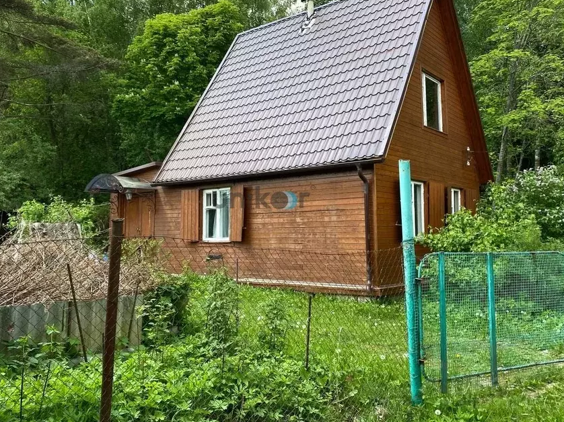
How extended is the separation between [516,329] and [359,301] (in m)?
4.11

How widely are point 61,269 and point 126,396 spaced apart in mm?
2249

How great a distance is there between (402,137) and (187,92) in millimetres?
16725

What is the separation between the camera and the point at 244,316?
250 inches

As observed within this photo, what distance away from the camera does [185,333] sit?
18.1ft

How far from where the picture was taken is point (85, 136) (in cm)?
2699

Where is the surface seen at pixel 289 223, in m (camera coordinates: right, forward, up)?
(0.17, 10.58, -0.28)

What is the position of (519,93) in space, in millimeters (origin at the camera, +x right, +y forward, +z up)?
(8394, 16556, 4184)

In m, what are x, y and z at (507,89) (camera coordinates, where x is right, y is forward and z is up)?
(8.16, 16.98, 4.44)

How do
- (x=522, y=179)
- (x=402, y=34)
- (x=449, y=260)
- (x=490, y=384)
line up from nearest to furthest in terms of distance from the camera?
1. (x=490, y=384)
2. (x=449, y=260)
3. (x=402, y=34)
4. (x=522, y=179)

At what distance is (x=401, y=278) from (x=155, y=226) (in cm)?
719

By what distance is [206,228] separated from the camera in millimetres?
12301

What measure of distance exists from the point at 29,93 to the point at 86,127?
3.55 meters

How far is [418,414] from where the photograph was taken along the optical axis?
3.90m

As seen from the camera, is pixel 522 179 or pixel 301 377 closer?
pixel 301 377

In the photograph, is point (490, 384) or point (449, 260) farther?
point (449, 260)

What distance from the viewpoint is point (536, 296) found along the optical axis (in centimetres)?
539

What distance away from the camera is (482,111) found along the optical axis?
1714 centimetres

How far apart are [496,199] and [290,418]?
392 inches

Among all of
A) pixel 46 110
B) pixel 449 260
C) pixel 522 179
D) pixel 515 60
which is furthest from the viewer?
pixel 46 110

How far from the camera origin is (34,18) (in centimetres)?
1828

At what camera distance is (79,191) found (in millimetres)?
25266
